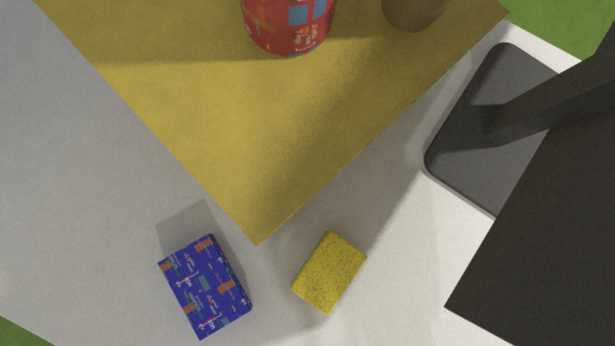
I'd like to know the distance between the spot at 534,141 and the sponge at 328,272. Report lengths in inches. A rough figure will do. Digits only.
13
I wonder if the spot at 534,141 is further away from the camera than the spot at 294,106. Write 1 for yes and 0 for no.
1
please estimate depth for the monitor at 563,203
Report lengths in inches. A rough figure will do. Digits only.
14
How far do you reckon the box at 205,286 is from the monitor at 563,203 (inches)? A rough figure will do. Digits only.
15
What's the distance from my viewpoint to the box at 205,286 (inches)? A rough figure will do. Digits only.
21
